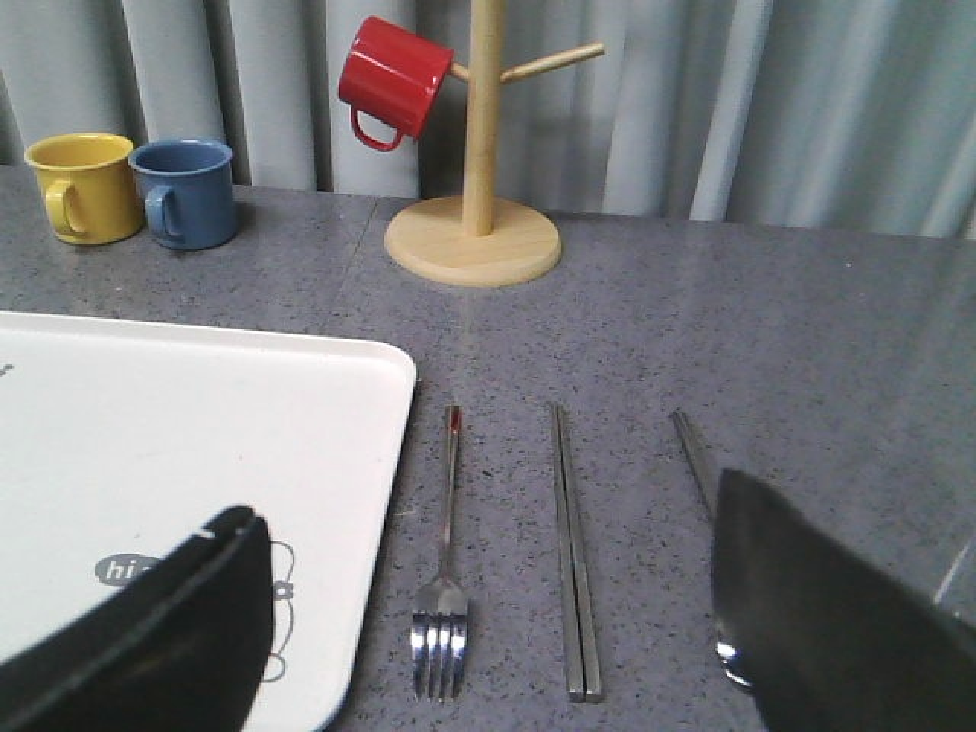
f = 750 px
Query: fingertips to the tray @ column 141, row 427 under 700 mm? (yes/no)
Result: yes
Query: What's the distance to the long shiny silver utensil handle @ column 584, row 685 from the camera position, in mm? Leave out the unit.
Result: 313
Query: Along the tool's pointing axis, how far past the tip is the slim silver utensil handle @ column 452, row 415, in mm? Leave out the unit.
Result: 308
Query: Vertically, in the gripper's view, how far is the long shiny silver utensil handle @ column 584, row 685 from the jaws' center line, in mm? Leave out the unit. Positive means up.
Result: -170
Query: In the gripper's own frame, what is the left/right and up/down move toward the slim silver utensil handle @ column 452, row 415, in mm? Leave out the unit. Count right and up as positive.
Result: -24, -124
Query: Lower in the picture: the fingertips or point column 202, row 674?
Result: point column 202, row 674
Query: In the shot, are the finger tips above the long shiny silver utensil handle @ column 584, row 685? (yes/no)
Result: yes
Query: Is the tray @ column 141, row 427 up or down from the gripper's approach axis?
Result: down
